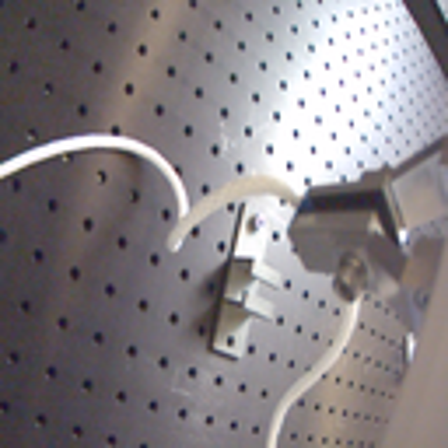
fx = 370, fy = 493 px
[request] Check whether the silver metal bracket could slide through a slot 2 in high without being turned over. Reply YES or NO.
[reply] YES
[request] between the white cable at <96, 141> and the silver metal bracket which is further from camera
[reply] silver metal bracket
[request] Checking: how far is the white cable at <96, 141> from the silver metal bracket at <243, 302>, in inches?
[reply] 5.0
